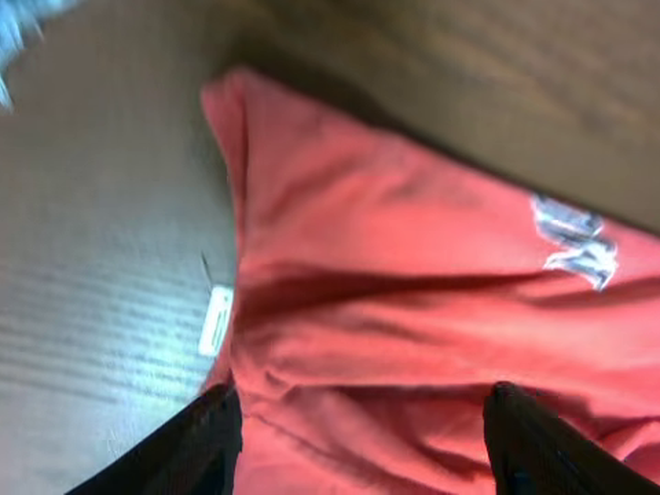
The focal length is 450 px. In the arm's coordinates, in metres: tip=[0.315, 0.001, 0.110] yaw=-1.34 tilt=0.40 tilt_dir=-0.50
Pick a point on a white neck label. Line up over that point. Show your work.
White neck label: pixel (217, 319)
Spot straight below the gripper: (292, 282)
Gap right in the picture ≈ -0.034 m
Gap up in the picture ≈ -0.017 m
Picture right, in the arm's axes = (cos(yaw), sin(yaw)) = (cos(-1.34), sin(-1.34)) = (0.229, -0.973)
Picture up, in the arm's axes = (-sin(yaw), cos(yaw)) = (0.973, 0.229)
Move = gap right × picture right + gap up × picture up = -0.034 × (0.229, -0.973) + (-0.017) × (0.973, 0.229) = (-0.024, 0.029) m
Goal = tip + move = (0.315, 0.001) + (-0.024, 0.029) = (0.291, 0.030) m
Distance to move = √((-0.024)² + 0.029²) = 0.038 m
Already lined up (within 0.02 m)? 0.038 ≥ 0.02, so no
